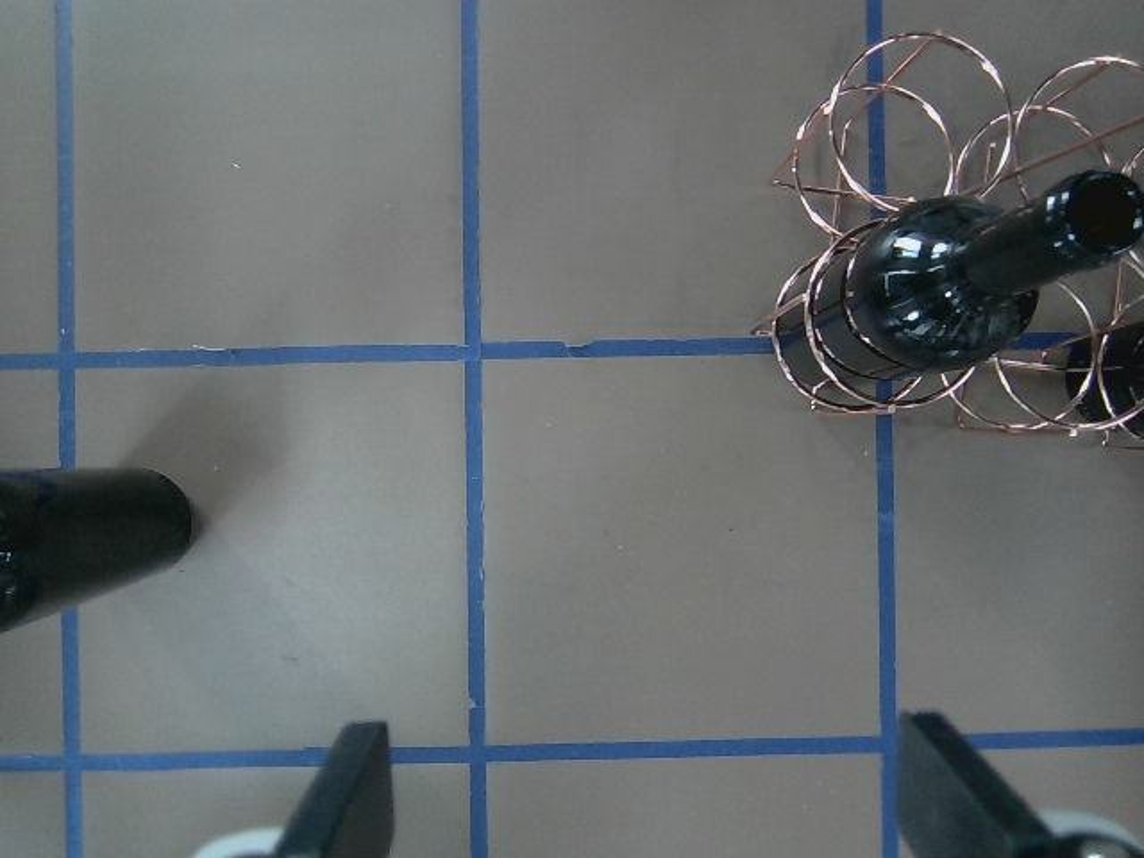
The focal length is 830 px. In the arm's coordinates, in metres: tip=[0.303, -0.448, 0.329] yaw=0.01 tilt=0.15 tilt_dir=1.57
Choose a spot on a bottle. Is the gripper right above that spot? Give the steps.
Bottle: pixel (935, 290)
Going straight down, the gripper lands at: (598, 561)
Error right in the picture ≈ 0.127 m
Error up in the picture ≈ 0.119 m
Picture right, in the arm's axes = (cos(yaw), sin(yaw)) = (cos(0.01), sin(0.01)) = (1.000, 0.010)
Picture up, in the arm's axes = (-sin(yaw), cos(yaw)) = (-0.010, 1.000)
Move = error right × picture right + error up × picture up = 0.127 × (1.000, 0.010) + 0.119 × (-0.010, 1.000) = (0.126, 0.120) m
New position = tip + move = (0.303, -0.448) + (0.126, 0.120) = (0.429, -0.328) m
Distance to move = √(0.126² + 0.120²) = 0.174 m
Lined up (within 0.02 m)? 0.174 ≥ 0.02, so no
